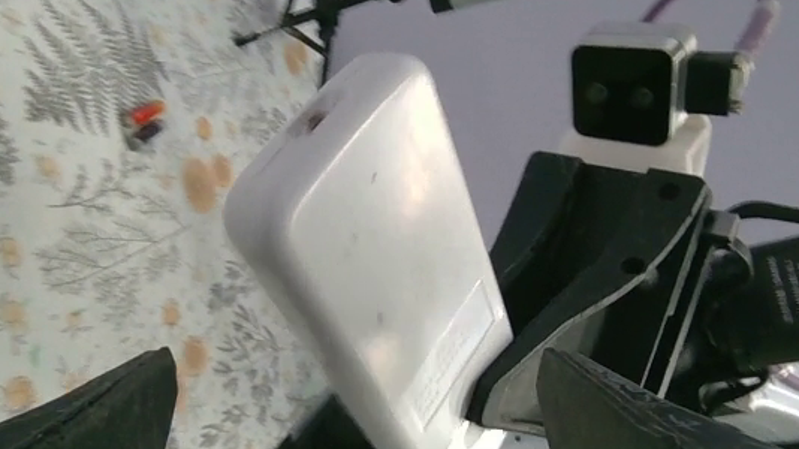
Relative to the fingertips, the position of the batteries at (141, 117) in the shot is higher.
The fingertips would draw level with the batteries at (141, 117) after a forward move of 308mm.
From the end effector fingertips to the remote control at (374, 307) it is 19mm.
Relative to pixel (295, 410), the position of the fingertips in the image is higher.
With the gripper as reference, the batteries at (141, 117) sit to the left.
